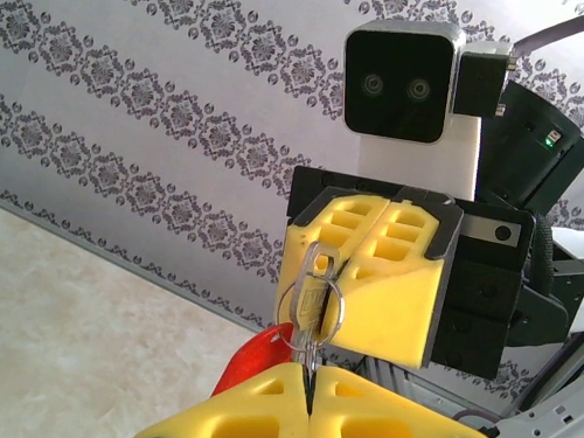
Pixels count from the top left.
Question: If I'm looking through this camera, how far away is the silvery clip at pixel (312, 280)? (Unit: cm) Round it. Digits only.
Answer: 12

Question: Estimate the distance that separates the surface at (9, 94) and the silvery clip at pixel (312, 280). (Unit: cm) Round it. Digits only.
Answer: 69

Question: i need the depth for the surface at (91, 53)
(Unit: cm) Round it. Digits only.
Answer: 63

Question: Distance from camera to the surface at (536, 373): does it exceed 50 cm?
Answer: Yes.

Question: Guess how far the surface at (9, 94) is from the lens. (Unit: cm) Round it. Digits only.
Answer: 65

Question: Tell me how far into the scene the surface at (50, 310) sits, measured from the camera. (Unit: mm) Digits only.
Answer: 507

